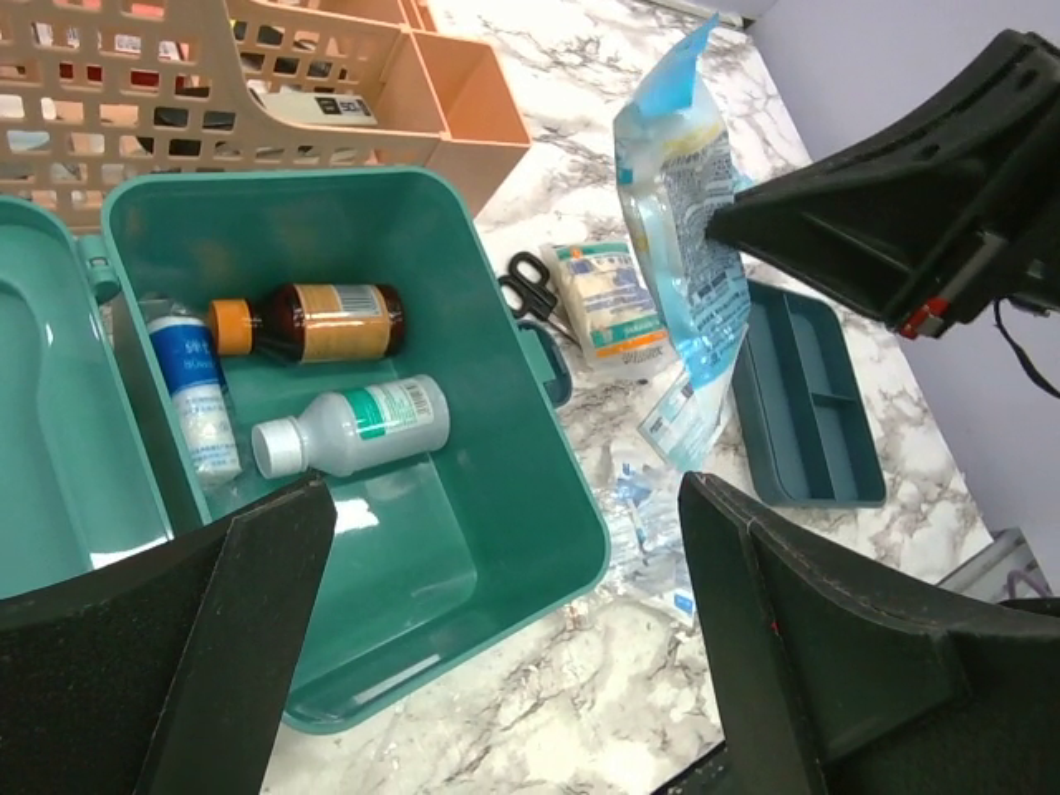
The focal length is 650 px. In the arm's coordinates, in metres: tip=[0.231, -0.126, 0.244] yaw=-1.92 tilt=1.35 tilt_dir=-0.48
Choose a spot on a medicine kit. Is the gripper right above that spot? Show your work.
Medicine kit: pixel (451, 550)
Going straight down, the gripper lands at: (288, 609)
Offset right in the image ≈ 0.088 m
Offset up in the image ≈ 0.039 m
Image right, in the arm's axes = (cos(yaw), sin(yaw)) = (cos(-1.92), sin(-1.92)) = (-0.342, -0.940)
Image up, in the arm's axes = (-sin(yaw), cos(yaw)) = (0.940, -0.342)
Move = offset right × image right + offset up × image up = 0.088 × (-0.342, -0.940) + 0.039 × (0.940, -0.342) = (0.007, -0.096) m
Target = tip + move = (0.231, -0.126) + (0.007, -0.096) = (0.238, -0.222) m
Length of the move = √(0.007² + (-0.096)²) = 0.096 m
Lined up (within 0.02 m)? 0.096 ≥ 0.02, so no
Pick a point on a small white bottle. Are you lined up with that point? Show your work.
Small white bottle: pixel (351, 431)
Going straight down, the gripper lands at: (288, 609)
Offset right in the image ≈ 0.010 m
Offset up in the image ≈ 0.083 m
Image right, in the arm's axes = (cos(yaw), sin(yaw)) = (cos(-1.92), sin(-1.92)) = (-0.342, -0.940)
Image up, in the arm's axes = (-sin(yaw), cos(yaw)) = (0.940, -0.342)
Move = offset right × image right + offset up × image up = 0.010 × (-0.342, -0.940) + 0.083 × (0.940, -0.342) = (0.075, -0.038) m
Target = tip + move = (0.231, -0.126) + (0.075, -0.038) = (0.306, -0.164) m
Length of the move = √(0.075² + (-0.038)²) = 0.084 m
Lined up (within 0.02 m)? 0.084 ≥ 0.02, so no
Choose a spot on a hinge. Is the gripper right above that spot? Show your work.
Hinge: pixel (90, 247)
Going straight down, the gripper lands at: (288, 609)
Offset right in the image ≈ -0.107 m
Offset up in the image ≈ 0.097 m
Image right, in the arm's axes = (cos(yaw), sin(yaw)) = (cos(-1.92), sin(-1.92)) = (-0.342, -0.940)
Image up, in the arm's axes = (-sin(yaw), cos(yaw)) = (0.940, -0.342)
Move = offset right × image right + offset up × image up = -0.107 × (-0.342, -0.940) + 0.097 × (0.940, -0.342) = (0.128, 0.067) m
Target = tip + move = (0.231, -0.126) + (0.128, 0.067) = (0.359, -0.059) m
Length of the move = √(0.128² + 0.067²) = 0.144 m
Lined up (within 0.02 m)? 0.144 ≥ 0.02, so no
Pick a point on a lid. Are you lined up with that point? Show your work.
Lid: pixel (229, 315)
Going straight down, the gripper lands at: (288, 609)
Offset right in the image ≈ -0.057 m
Offset up in the image ≈ 0.134 m
Image right, in the arm's axes = (cos(yaw), sin(yaw)) = (cos(-1.92), sin(-1.92)) = (-0.342, -0.940)
Image up, in the arm's axes = (-sin(yaw), cos(yaw)) = (0.940, -0.342)
Move = offset right × image right + offset up × image up = -0.057 × (-0.342, -0.940) + 0.134 × (0.940, -0.342) = (0.145, 0.008) m
Target = tip + move = (0.231, -0.126) + (0.145, 0.008) = (0.376, -0.118) m
Length of the move = √(0.145² + 0.008²) = 0.145 m
Lined up (within 0.02 m)? 0.145 ≥ 0.02, so no
